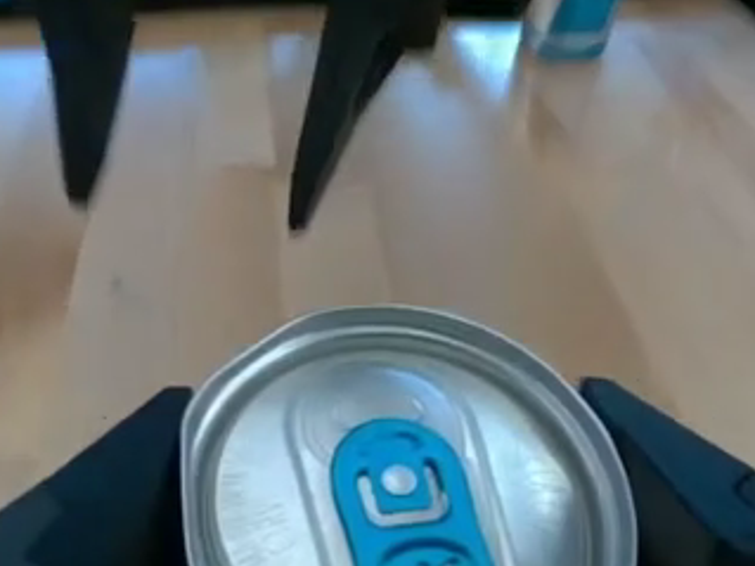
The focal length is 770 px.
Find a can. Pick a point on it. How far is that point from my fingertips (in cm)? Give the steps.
Where the fingertips would meet: at (336, 420), depth ≈ 11.0 cm
Can: at (413, 515), depth ≈ 8.2 cm
Ahead = object depth - fingertip depth = 8.2 - 11.0 = -2.8 cm
Right of the fingertips ≈ 0.6 cm
Down from the fingertips ≈ 0.5 cm
Distance = sqrt(ahead^2 + right^2 + down^2) = sqrt((-2.8)^2 + 0.6^2 + 0.5^2) = 2.9 cm
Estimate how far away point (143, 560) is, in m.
0.070
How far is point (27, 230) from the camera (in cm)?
36.7
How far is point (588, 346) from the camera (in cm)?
30.4
